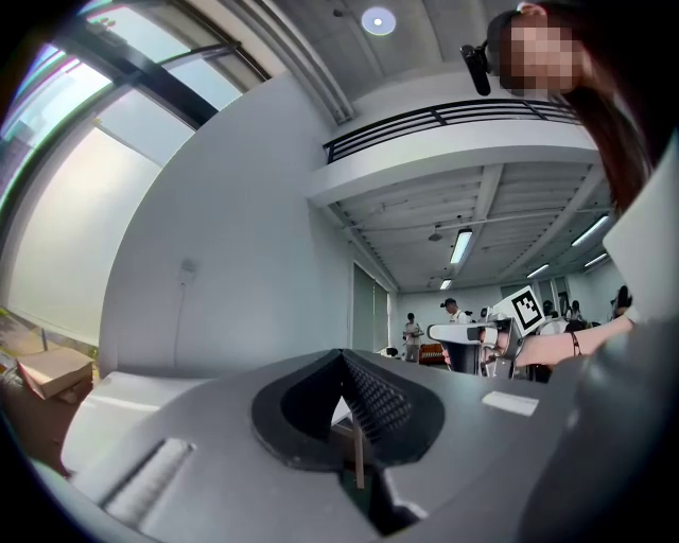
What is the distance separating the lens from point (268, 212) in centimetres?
123.8

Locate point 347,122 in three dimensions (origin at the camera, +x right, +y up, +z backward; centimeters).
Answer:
(15.9, 304.4, -263.6)

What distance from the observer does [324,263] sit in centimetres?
190.8

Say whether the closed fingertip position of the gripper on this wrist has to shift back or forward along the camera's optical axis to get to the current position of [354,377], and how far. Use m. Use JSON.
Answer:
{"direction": "back", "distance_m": 0.023}

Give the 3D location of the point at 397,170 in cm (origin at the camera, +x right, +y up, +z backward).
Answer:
(54.7, 92.9, -132.7)

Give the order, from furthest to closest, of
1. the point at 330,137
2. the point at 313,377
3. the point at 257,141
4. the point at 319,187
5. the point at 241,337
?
the point at 330,137 > the point at 319,187 > the point at 257,141 > the point at 241,337 > the point at 313,377

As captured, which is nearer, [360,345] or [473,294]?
[360,345]

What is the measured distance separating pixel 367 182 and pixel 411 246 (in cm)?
200.6

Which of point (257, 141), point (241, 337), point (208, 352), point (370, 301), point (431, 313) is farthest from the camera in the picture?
point (431, 313)

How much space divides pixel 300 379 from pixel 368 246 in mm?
3164

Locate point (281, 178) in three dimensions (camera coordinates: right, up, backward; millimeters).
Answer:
(-572, 877, -1395)

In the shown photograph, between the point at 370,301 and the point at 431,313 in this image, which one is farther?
the point at 431,313

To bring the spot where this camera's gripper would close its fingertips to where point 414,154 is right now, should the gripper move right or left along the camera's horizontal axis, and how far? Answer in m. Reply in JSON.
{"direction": "right", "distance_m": 0.693}

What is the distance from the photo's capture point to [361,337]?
10.162 feet

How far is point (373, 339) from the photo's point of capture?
12.387ft

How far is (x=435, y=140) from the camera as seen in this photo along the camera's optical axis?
3.800 ft

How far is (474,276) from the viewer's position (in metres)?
3.977

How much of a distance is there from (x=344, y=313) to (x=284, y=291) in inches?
45.16

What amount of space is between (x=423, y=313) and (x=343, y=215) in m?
4.339

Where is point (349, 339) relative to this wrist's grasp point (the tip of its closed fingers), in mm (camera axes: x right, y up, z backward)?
(136, -1018, -2113)

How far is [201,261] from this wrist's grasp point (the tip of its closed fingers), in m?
1.030

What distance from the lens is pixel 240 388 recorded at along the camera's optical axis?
0.050 metres

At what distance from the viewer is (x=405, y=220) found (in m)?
2.385

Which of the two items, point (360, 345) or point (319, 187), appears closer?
point (319, 187)

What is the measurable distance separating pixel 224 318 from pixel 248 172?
111.0cm

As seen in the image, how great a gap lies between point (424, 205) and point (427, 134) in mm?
999

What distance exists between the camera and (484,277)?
13.058 feet
